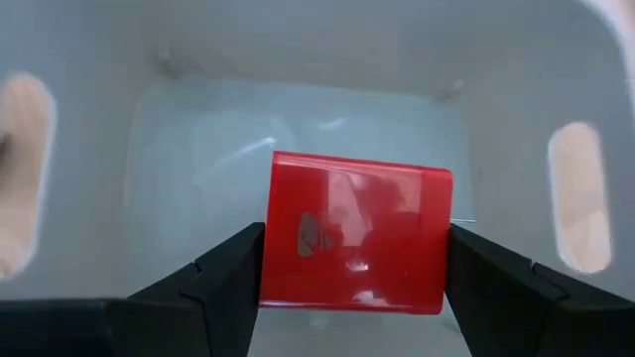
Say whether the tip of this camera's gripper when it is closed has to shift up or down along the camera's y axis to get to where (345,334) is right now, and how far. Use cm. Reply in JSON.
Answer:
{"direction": "down", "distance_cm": 5.6}

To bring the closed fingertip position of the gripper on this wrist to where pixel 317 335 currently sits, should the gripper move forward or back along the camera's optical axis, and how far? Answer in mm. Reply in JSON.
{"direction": "forward", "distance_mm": 43}

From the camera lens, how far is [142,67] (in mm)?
158

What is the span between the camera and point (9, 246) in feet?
0.445

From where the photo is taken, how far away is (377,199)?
0.086 m

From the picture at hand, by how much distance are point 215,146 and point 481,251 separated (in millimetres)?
124

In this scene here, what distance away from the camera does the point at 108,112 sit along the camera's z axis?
0.151 meters

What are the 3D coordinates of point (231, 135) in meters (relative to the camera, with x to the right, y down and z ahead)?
(-0.043, -0.022, 0.159)

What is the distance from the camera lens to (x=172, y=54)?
160 millimetres

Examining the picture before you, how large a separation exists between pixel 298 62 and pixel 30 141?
127 millimetres

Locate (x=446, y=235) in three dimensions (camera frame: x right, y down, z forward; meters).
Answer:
(0.037, 0.016, 0.094)

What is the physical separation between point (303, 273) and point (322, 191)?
2.1 centimetres

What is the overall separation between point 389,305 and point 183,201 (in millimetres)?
109

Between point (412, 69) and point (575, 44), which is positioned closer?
point (575, 44)

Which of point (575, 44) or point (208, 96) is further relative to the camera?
point (208, 96)

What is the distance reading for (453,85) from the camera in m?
0.171

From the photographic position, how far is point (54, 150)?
145mm

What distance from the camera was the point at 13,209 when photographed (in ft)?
0.453

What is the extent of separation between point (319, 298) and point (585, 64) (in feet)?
0.448

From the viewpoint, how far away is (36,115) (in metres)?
0.146

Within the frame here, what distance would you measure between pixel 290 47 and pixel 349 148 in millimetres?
57

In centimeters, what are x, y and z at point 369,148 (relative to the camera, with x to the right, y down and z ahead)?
(2.7, -1.7, 17.1)

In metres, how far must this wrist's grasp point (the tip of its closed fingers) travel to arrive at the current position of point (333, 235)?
0.026

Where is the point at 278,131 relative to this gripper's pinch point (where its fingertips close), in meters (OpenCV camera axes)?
(-0.031, -0.043, 0.055)
